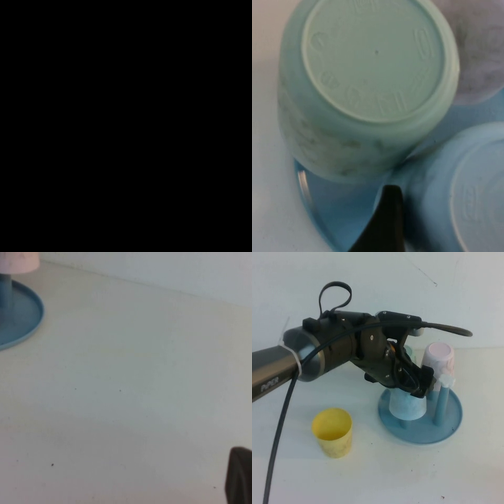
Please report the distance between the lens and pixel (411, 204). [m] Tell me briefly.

0.103 meters from the camera.

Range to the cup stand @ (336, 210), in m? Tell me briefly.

About 0.246 meters from the camera.

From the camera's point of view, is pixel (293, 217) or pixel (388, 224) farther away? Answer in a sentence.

I'd go with pixel (293, 217).

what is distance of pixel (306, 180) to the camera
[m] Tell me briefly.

Around 0.248 meters.

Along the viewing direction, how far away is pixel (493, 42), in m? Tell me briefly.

Roughly 0.156 meters.

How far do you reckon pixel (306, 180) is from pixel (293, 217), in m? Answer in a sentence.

I'd say 0.029 meters.

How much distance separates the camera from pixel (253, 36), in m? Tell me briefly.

Close to 0.270 meters.

